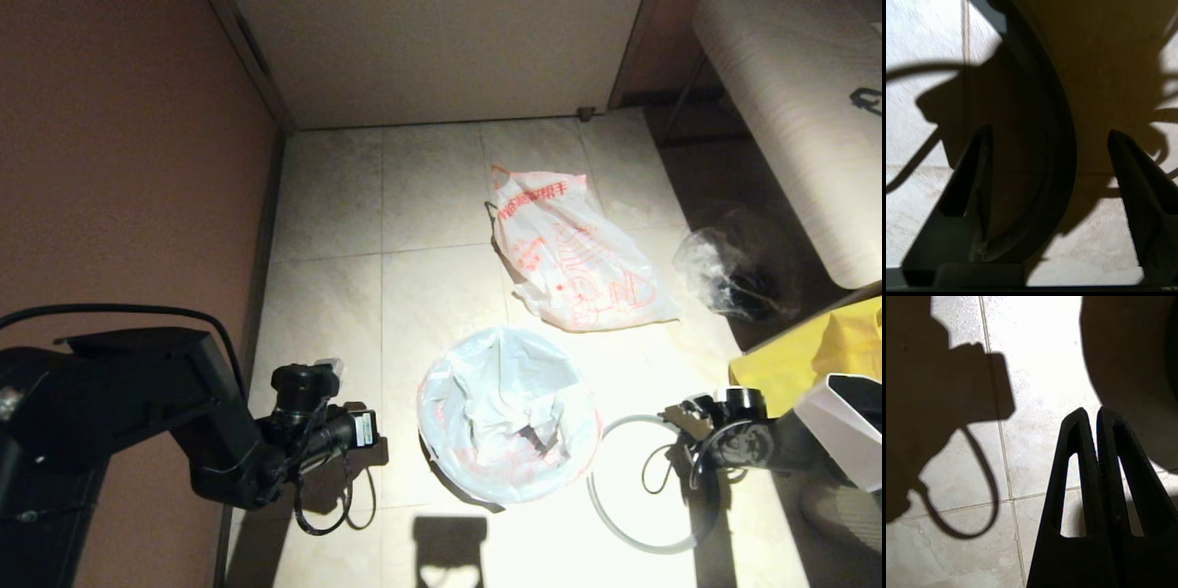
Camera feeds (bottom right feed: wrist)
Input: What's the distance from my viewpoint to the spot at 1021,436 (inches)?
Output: The spot at 1021,436 lies at roughly 14.1 in from the camera.
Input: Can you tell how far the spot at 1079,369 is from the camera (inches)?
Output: The z-distance from the camera to the spot at 1079,369 is 13.7 in.
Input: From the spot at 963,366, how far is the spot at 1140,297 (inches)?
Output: As the crow flies, the spot at 963,366 to the spot at 1140,297 is 6.6 in.
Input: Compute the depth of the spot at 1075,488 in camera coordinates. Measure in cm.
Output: The spot at 1075,488 sits 41.0 cm from the camera.
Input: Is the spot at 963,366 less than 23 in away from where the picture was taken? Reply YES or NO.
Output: YES
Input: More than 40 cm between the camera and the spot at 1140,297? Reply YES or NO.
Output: NO
